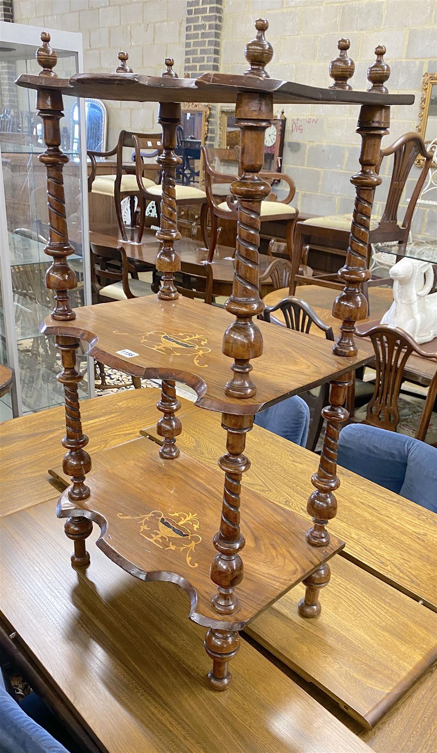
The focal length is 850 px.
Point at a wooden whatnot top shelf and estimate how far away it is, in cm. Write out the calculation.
Pixel: (203, 88)
Edges: (16, 82), (411, 97)
Apparent size = sqrt((411 - 16)^2 + (97 - 82)^2) = 395 px
True size: about 55.3 cm
Distance from the camera = focal length * true size / apparent size = 850 * 55.3 / 395 = 119.0 cm
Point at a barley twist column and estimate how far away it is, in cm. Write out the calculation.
Pixel: (249, 223)
Edges: (240, 395), (257, 18)
Apparent size = sqrt((257 - 240)^2 + (395 - 18)^2) = 377 px
True size: about 50.7 cm
Distance from the camera = focal length * true size / apparent size = 850 * 50.7 / 377 = 114.3 cm
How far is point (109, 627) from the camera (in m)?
1.480
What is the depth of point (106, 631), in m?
1.472
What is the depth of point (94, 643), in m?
1.445
